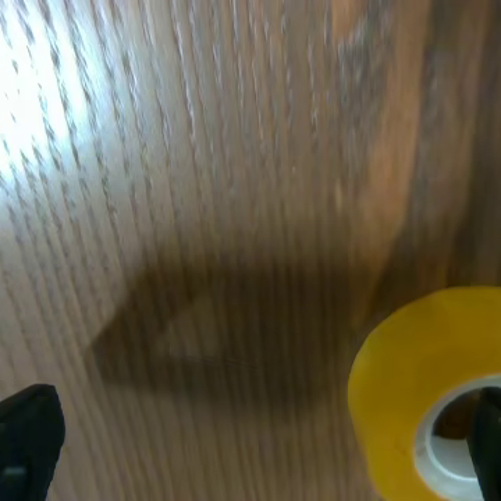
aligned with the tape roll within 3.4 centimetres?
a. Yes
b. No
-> b.
